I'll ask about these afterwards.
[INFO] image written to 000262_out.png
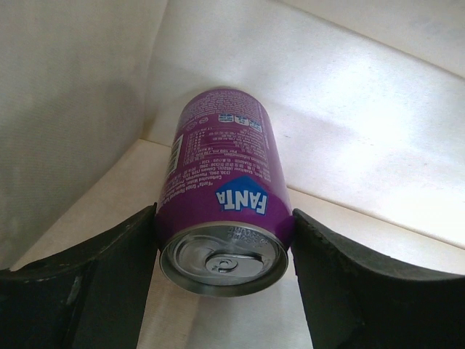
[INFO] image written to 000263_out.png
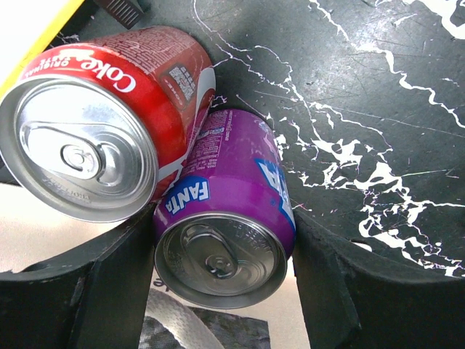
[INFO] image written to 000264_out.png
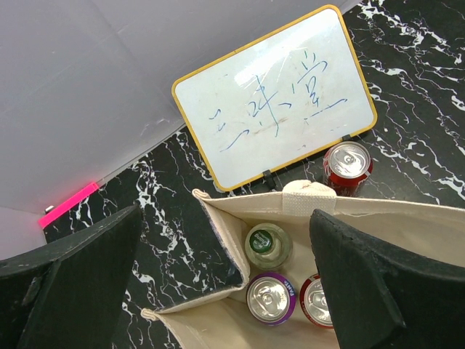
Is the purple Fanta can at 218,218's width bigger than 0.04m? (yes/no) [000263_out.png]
Yes
